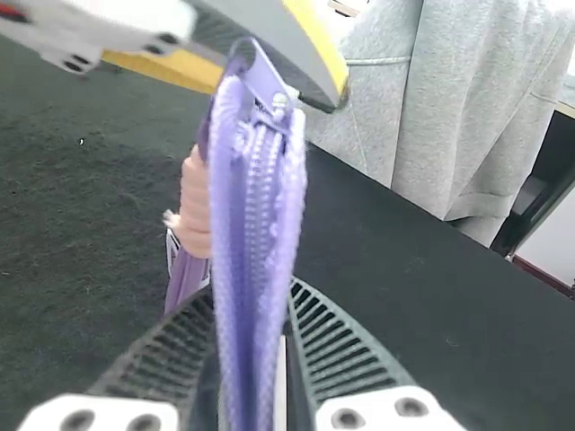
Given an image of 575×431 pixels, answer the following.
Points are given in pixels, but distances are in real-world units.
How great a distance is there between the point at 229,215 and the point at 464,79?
0.47 meters

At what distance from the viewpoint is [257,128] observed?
0.10 metres

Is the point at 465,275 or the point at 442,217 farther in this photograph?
the point at 442,217

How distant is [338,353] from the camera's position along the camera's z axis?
95mm

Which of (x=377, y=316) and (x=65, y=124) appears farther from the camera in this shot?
(x=65, y=124)

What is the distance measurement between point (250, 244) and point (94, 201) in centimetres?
31.6

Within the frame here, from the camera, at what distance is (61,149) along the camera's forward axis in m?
0.41

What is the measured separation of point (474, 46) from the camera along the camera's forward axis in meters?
0.46

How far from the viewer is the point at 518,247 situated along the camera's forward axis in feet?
4.78

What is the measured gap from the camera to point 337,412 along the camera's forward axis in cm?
7.6

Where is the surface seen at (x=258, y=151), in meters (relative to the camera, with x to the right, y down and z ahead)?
(-0.006, -0.015, 0.099)

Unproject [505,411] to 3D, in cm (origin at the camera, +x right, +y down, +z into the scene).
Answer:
(16.9, 15.2, 30.8)

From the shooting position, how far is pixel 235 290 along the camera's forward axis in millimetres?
96

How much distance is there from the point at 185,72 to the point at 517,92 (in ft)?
1.77

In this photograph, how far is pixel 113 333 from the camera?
10.99 inches

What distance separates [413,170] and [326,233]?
0.19 metres

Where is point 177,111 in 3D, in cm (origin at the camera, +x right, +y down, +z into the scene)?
(-13.4, -12.7, 52.0)

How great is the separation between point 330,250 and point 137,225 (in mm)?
180

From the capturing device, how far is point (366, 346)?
0.316 ft

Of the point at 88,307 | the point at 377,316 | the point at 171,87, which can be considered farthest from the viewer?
the point at 171,87

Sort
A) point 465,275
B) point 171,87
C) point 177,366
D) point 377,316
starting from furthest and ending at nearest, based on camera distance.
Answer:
point 171,87
point 465,275
point 377,316
point 177,366

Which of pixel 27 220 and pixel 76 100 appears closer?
pixel 27 220
